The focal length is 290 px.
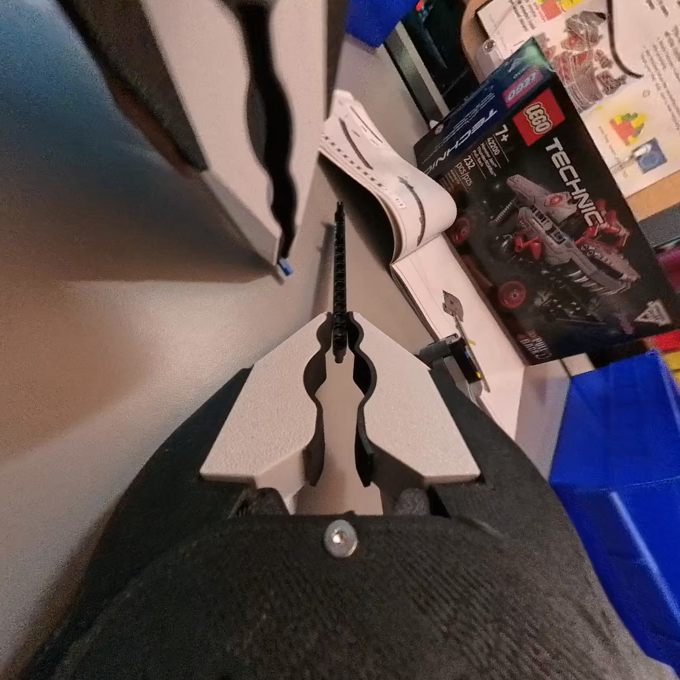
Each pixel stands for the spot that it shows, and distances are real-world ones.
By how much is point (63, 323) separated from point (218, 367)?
5.5cm

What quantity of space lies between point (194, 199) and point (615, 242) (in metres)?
0.354

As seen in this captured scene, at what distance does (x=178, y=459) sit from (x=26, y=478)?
0.060 m

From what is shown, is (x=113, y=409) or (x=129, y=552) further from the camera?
(x=113, y=409)

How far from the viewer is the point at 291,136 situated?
0.115 metres

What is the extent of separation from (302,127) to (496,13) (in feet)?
1.405

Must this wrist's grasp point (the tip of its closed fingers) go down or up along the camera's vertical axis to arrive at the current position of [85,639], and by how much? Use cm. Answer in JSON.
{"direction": "down", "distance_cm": 5.6}

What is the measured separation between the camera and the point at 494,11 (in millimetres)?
341

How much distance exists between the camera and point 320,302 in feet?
0.595

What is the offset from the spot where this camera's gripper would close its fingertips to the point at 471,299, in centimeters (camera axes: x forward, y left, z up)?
(16.6, -14.7, 3.0)

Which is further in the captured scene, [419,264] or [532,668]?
[419,264]

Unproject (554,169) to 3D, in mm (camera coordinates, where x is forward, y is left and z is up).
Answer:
(265, -199, 158)

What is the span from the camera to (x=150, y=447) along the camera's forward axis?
0.105 metres

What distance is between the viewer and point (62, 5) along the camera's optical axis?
0.064 m

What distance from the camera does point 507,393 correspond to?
296 mm

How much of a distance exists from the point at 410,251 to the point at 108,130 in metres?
0.201

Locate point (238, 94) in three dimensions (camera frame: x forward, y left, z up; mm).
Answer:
(92, 33, 79)

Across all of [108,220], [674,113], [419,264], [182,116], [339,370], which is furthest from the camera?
[674,113]

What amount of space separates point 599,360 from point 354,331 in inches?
29.68

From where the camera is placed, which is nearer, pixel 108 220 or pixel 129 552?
pixel 129 552

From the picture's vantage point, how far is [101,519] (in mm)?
91

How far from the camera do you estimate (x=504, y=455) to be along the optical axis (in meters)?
0.068

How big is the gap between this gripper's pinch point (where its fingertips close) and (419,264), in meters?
0.147

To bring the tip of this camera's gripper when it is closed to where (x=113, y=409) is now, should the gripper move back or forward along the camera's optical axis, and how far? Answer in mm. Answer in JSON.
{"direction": "back", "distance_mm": 50}

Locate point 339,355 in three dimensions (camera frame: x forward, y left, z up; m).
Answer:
(0.143, 0.000, -0.008)

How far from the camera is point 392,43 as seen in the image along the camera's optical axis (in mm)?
472

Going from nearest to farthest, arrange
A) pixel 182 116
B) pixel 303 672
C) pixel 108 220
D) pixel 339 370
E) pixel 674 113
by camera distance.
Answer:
pixel 303 672, pixel 182 116, pixel 108 220, pixel 339 370, pixel 674 113
